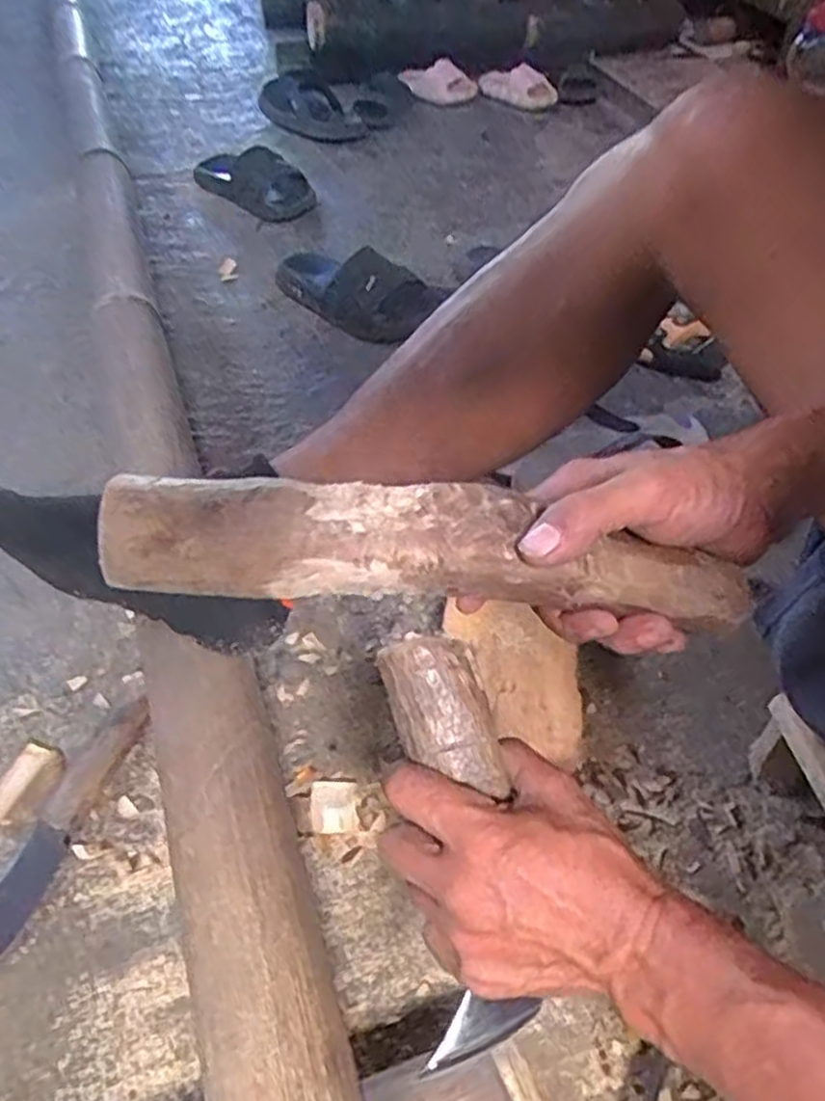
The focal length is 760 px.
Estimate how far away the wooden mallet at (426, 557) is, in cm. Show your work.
Edge pixels: (100, 524), (736, 566)
True size ≈ 29.0 cm
Apparent size = √((736 - 100)² + (566 - 524)²) = 637 px
Depth = focal length · true size / apparent size = 760 · 29.0 / 637 = 34.6 cm
